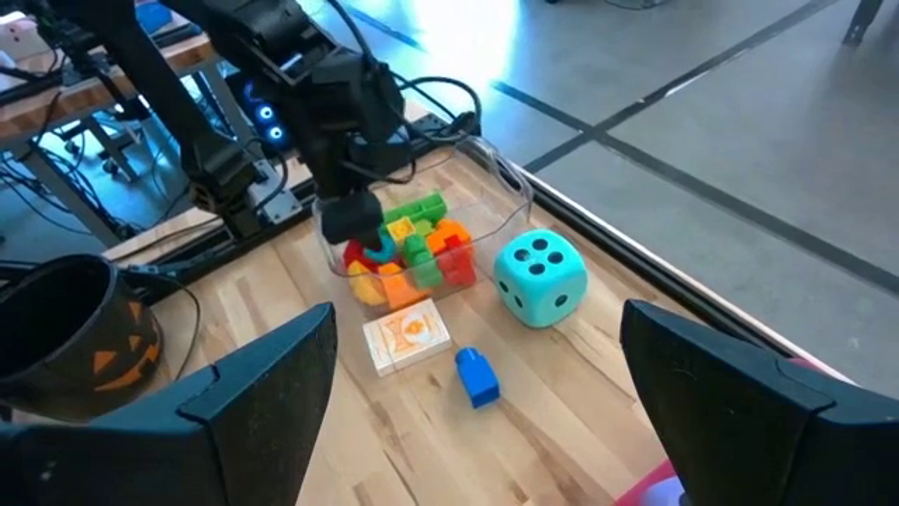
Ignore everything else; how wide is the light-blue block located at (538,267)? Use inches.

4.1 inches

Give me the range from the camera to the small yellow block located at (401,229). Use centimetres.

61.8 centimetres

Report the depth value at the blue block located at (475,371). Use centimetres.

47.7 centimetres

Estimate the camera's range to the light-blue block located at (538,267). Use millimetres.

501 millimetres

